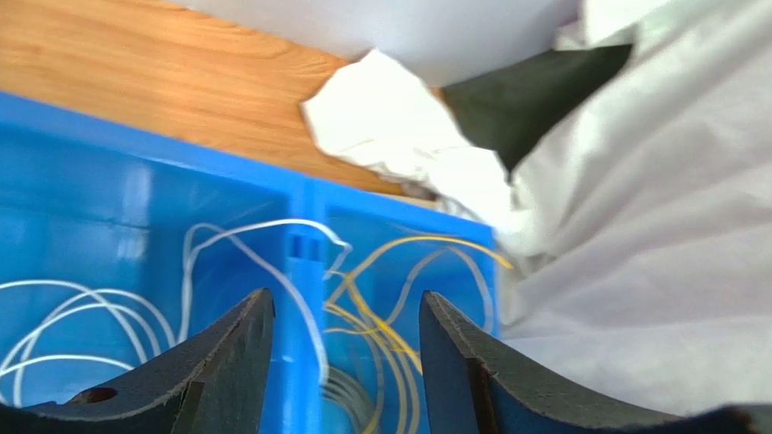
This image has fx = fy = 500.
The white cloth at column 662, row 216 lies roughly 0.25m from the fingertips.
In the pointing direction, the distance still to close between the jaws and the blue bin at column 32, row 190 is 0.08m.
To reach the blue bin at column 32, row 190, the hand has to go left.
